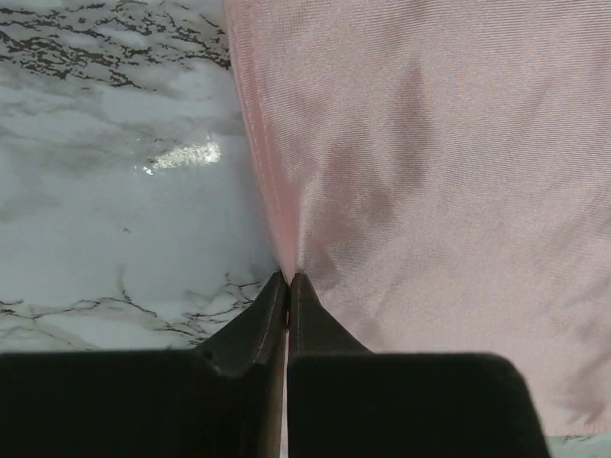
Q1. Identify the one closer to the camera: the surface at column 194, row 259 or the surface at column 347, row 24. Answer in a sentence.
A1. The nearer one is the surface at column 347, row 24.

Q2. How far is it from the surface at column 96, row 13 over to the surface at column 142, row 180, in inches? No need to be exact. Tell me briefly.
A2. Around 2 inches, point to point.

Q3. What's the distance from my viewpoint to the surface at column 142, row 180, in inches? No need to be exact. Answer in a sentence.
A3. I'd say 5 inches.

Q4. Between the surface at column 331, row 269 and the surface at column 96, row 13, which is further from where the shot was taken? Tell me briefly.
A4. Probably the surface at column 331, row 269.

